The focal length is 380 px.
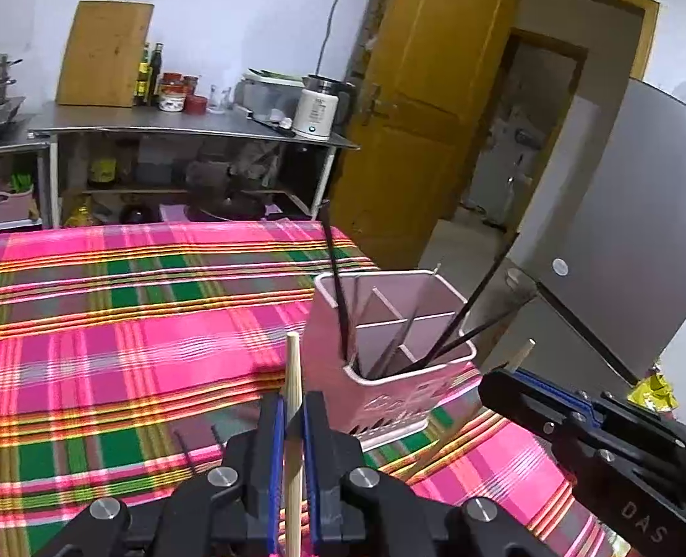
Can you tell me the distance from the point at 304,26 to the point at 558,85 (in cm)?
248.5

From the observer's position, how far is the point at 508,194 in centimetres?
385.1

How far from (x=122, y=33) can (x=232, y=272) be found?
1.24 metres

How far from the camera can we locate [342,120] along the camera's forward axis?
135.0 cm

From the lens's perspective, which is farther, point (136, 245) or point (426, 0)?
point (426, 0)

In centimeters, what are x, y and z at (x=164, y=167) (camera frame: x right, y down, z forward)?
(-70.8, -46.5, 137.5)

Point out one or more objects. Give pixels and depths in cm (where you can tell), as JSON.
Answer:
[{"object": "wooden chopstick", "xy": [292, 490]}, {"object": "kettle", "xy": [319, 110], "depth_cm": 127.3}, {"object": "yellow door", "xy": [430, 119], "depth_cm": 170.0}, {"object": "pink utensil holder", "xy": [393, 360], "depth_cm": 33.3}, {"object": "grey fridge", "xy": [659, 243]}]

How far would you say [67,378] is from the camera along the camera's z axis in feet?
0.92

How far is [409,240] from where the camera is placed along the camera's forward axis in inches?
85.19

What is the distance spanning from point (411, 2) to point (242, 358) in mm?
1563

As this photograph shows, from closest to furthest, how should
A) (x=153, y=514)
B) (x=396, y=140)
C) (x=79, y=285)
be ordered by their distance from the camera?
(x=153, y=514), (x=79, y=285), (x=396, y=140)

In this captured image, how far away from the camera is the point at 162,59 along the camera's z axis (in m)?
1.21

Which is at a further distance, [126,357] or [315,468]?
[126,357]

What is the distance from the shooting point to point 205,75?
4.452 feet

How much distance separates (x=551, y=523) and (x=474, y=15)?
6.410 feet

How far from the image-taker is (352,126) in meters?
1.49

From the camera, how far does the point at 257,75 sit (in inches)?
50.86

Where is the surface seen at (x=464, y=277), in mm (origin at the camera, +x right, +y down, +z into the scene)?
(844, -16, 2538)
